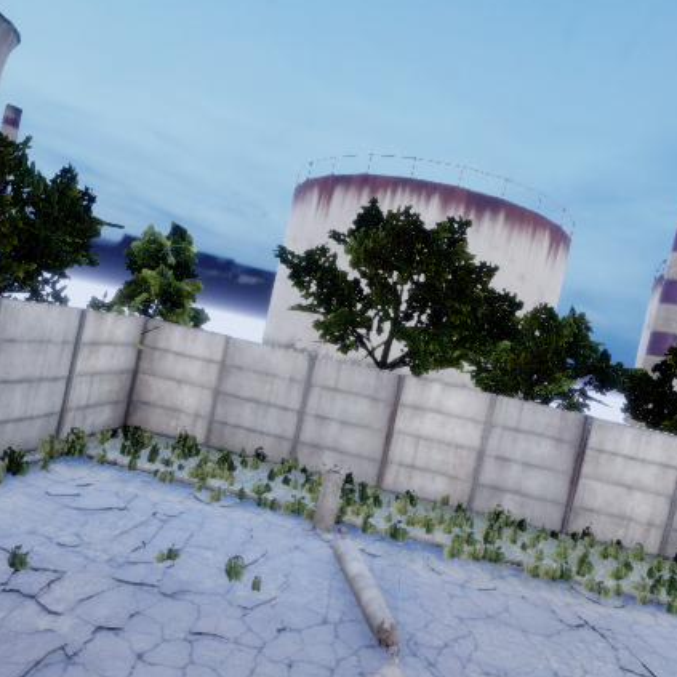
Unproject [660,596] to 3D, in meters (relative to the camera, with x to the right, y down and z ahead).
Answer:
(7.72, 6.19, 11.87)

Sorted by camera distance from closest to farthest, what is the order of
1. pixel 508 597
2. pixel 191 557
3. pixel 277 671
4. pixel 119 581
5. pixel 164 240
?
pixel 277 671, pixel 119 581, pixel 191 557, pixel 508 597, pixel 164 240

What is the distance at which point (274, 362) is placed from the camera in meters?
16.6

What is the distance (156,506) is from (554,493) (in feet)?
37.7

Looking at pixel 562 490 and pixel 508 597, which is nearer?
pixel 508 597

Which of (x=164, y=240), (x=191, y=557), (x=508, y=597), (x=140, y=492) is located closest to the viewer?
(x=191, y=557)

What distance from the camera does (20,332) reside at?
11.9 m

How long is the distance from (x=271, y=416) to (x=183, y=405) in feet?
9.88

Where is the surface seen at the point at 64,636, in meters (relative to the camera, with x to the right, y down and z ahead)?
(-3.28, 3.59, 6.19)

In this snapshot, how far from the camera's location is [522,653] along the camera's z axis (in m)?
8.21

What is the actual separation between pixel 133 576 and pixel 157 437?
30.1ft

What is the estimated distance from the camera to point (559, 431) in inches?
610

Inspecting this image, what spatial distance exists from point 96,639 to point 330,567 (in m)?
4.53

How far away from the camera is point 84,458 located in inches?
527

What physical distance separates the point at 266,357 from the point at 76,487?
6799 mm

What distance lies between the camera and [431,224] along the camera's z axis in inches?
3072

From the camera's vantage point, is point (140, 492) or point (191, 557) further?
point (140, 492)

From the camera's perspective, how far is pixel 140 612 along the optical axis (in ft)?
24.1

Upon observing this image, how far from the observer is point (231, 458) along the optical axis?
611 inches

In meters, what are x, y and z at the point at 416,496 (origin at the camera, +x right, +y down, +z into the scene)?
(2.35, 4.74, 15.04)

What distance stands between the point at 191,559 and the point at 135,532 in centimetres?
143

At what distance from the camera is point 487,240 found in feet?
257

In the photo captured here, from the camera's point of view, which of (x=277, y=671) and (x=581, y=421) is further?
(x=581, y=421)
